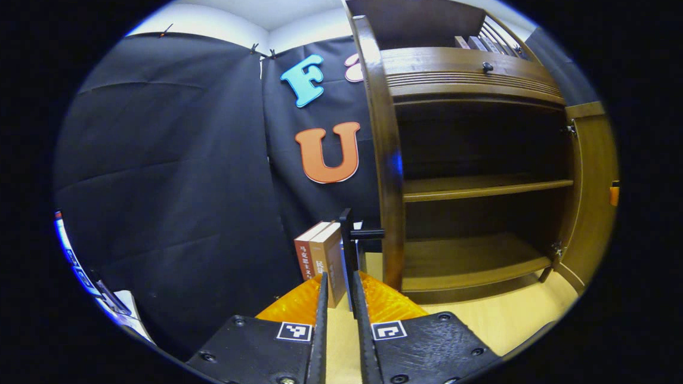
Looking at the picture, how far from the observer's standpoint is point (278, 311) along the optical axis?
0.076 m

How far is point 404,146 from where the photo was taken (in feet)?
1.953

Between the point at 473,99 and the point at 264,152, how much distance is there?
76.1 centimetres

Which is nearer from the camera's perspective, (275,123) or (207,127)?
(207,127)

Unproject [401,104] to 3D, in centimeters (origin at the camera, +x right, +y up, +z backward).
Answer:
(10.7, 17.8, -29.5)

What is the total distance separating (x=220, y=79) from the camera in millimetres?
522

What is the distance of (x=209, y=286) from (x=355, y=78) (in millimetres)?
1116

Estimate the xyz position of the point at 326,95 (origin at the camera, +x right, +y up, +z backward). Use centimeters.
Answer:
(-6.7, 48.9, -75.3)

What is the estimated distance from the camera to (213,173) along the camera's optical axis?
0.547 meters

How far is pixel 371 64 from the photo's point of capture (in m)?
0.252

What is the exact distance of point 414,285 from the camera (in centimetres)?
41.4

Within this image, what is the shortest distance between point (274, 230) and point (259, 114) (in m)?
0.581

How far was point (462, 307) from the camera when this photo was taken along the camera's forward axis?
13.59 inches

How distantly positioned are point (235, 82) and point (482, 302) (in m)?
1.236

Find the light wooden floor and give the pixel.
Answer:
[500,325]

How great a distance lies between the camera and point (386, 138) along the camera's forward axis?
26.2cm

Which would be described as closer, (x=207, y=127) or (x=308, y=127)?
(x=207, y=127)

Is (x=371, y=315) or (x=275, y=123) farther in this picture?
(x=275, y=123)
